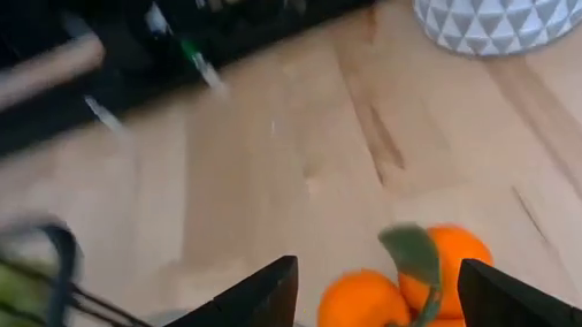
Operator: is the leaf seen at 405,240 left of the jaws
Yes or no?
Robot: no
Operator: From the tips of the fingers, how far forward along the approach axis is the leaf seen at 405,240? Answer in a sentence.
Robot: The remaining forward travel before the fingers are even with the leaf seen at 405,240 is 6.0 centimeters.
